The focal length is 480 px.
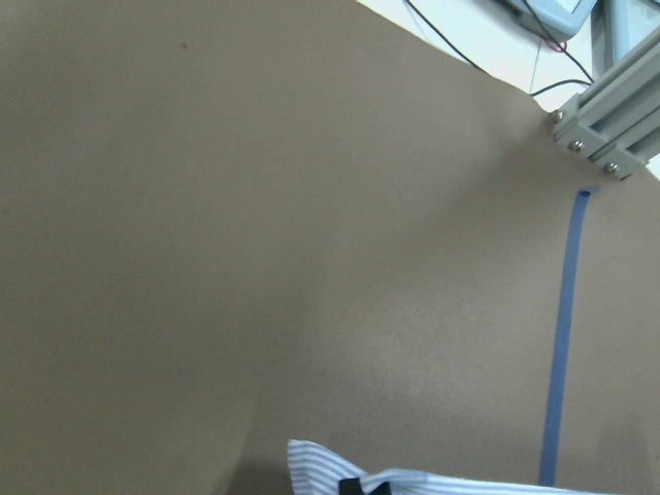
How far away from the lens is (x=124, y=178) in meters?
0.234

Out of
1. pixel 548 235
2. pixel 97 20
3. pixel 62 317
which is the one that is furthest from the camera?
pixel 548 235

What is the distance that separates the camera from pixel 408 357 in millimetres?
245

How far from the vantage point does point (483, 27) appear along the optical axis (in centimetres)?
56.9

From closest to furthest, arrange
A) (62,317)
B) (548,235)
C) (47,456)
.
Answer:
(47,456)
(62,317)
(548,235)

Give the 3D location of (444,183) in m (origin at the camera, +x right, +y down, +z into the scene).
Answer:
(0.072, -0.043, 0.303)

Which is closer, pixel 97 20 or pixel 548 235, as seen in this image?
pixel 97 20

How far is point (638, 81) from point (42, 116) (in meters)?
0.339

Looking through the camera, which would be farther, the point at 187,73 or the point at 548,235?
the point at 548,235

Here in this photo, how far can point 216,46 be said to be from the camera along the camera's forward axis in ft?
0.940

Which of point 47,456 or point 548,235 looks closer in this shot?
point 47,456

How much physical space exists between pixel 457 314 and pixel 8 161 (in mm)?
235

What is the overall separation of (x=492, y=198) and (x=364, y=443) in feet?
0.580

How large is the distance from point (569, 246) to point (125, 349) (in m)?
0.274

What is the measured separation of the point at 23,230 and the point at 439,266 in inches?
8.21

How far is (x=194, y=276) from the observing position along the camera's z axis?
8.89 inches

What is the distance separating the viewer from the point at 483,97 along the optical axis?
349 millimetres

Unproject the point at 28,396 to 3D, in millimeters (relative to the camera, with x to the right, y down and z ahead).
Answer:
(-117, 57, 185)

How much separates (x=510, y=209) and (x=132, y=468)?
257 mm

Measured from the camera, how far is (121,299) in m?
0.211

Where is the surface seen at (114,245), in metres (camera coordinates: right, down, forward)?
(-0.099, -0.002, 0.219)

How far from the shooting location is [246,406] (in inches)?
8.27

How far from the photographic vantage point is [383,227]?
0.897 ft
